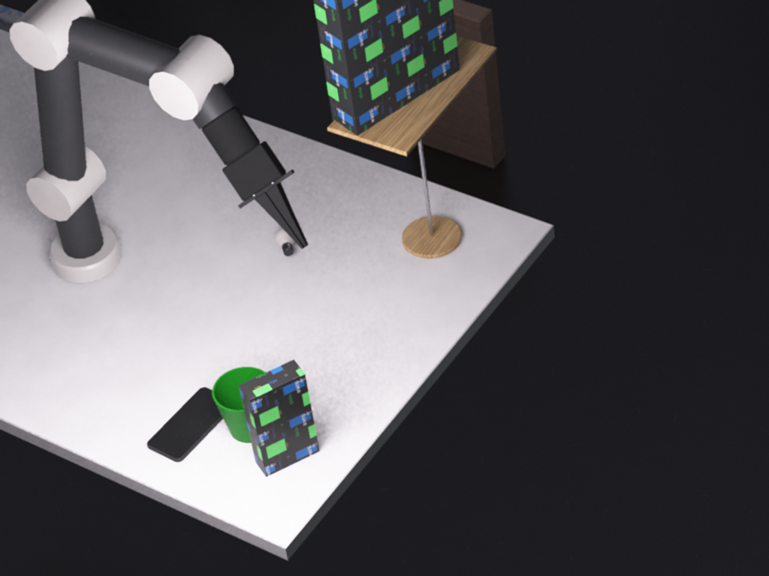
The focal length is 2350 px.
Width-wise, the box near (279, 418) comes in at 0.3 ft.
Along the camera's viewing axis, the box near (279, 418) is 11.1 ft out.
